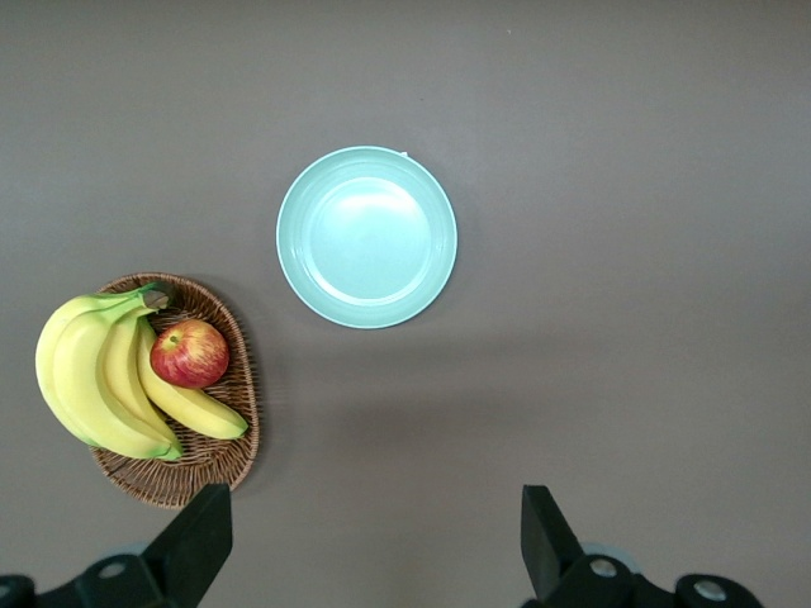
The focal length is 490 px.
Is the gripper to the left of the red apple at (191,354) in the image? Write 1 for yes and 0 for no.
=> 0
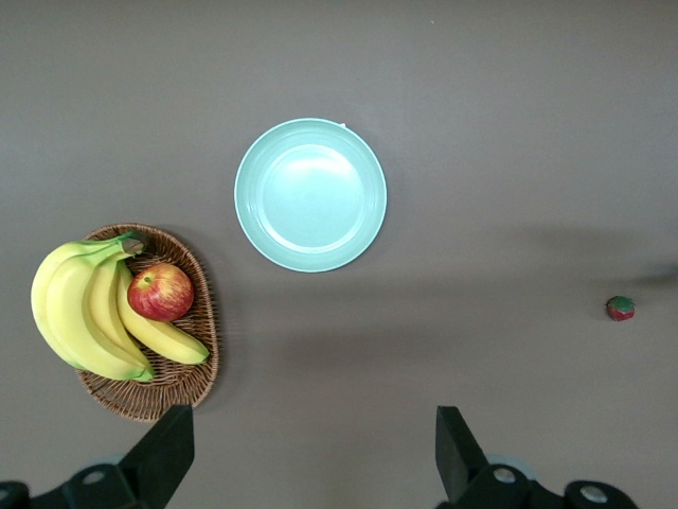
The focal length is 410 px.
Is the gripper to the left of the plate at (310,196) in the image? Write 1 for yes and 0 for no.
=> 0
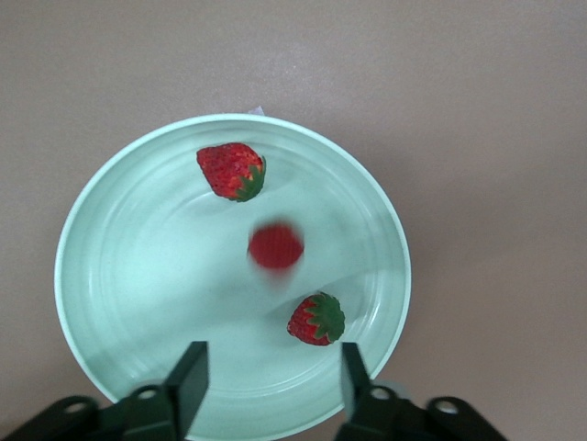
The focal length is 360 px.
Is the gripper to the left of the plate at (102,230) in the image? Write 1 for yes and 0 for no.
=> 0
